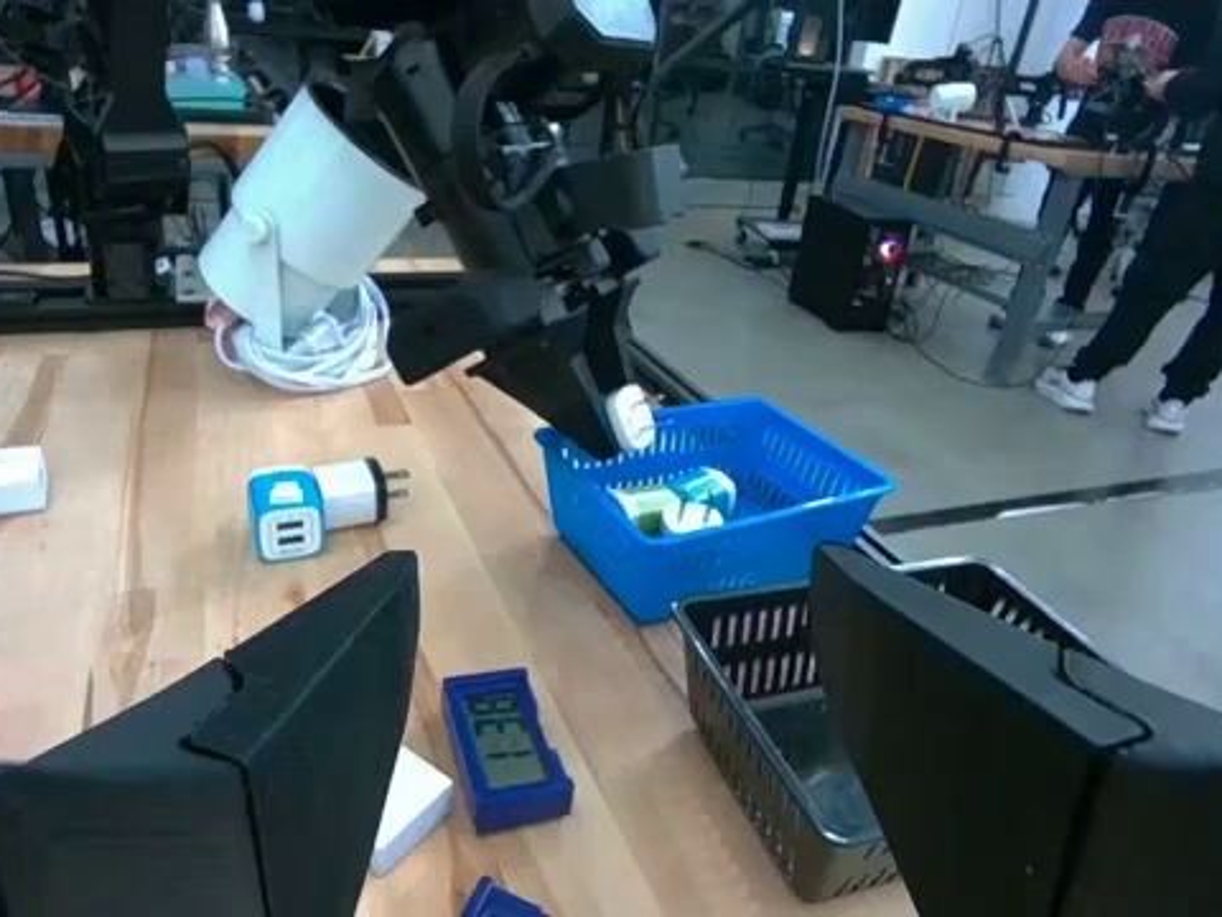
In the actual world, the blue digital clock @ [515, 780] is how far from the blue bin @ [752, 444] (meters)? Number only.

0.266

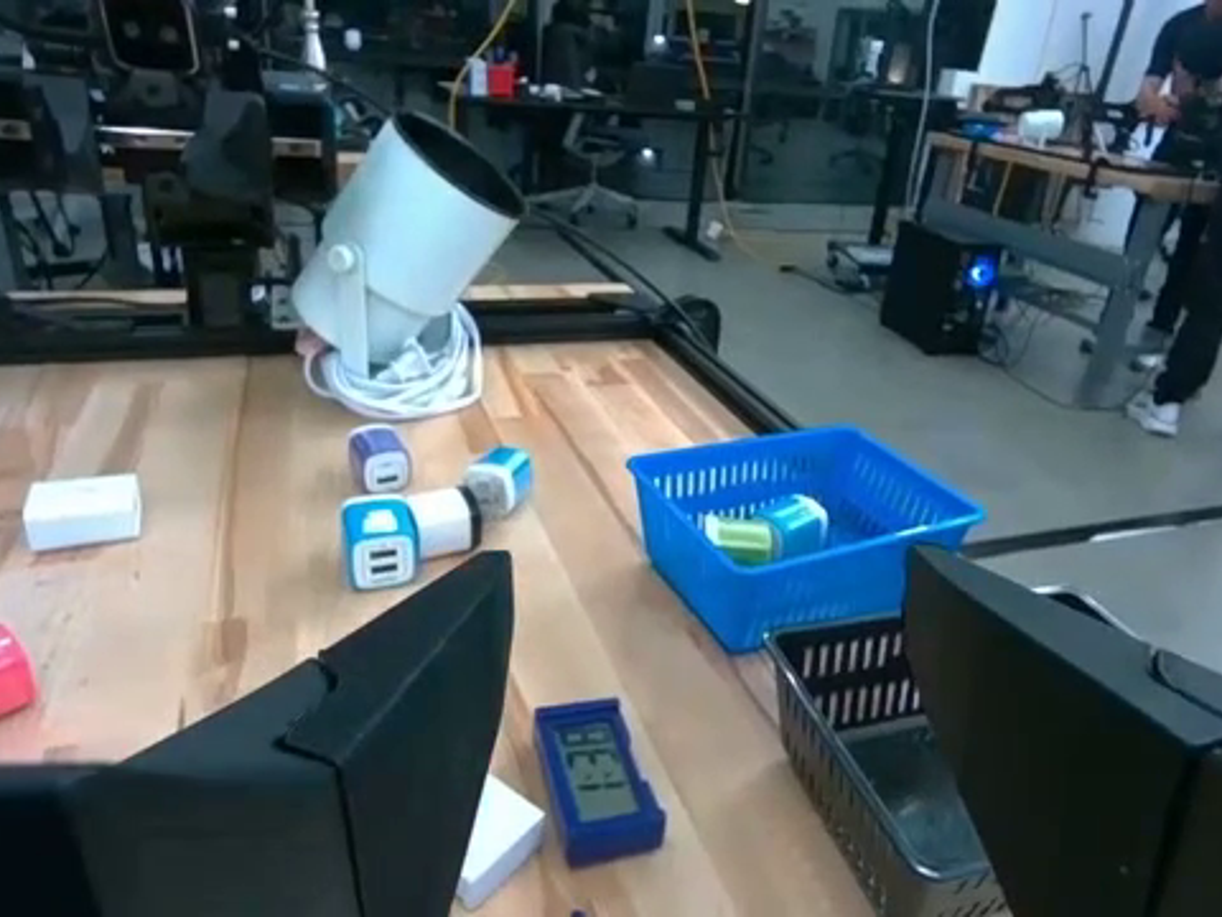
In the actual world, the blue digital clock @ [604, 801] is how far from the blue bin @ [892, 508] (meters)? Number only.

0.244

